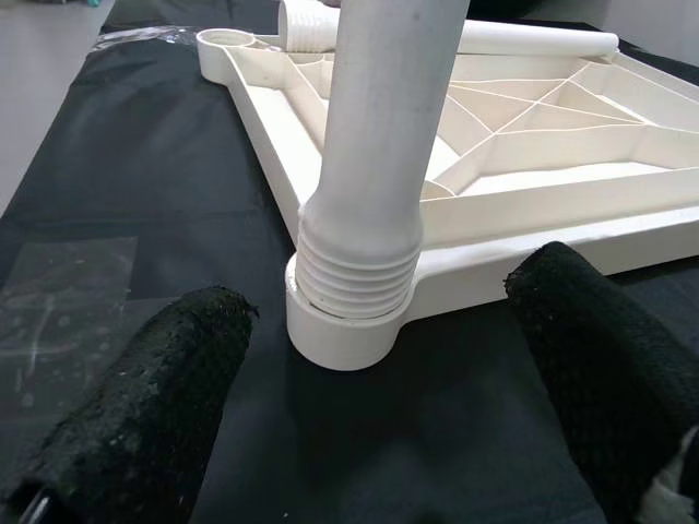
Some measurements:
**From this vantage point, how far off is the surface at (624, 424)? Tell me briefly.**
0.063 m or so.

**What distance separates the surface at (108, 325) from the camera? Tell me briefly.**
It's about 0.201 m away.

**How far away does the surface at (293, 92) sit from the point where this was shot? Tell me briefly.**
About 0.364 m from the camera.

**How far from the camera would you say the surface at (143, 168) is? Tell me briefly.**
Somewhere near 0.294 m.

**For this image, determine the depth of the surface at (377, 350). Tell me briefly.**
It's 0.183 m away.

